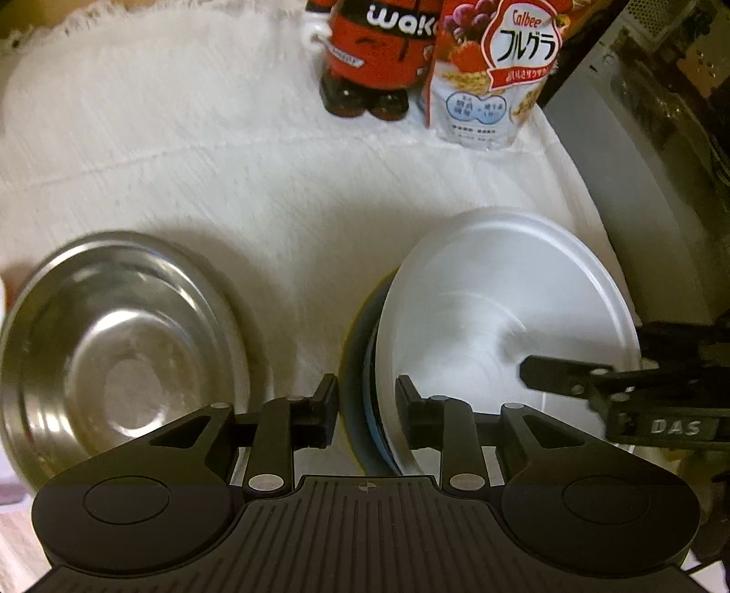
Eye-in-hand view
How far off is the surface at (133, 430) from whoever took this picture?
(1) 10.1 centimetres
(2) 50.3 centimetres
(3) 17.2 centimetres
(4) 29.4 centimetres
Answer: (3)
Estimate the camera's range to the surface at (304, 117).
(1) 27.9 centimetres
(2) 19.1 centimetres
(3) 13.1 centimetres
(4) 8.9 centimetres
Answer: (1)
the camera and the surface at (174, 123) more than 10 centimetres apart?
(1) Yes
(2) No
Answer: (1)
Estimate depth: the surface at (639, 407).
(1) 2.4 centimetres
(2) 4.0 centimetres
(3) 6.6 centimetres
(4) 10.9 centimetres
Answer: (4)
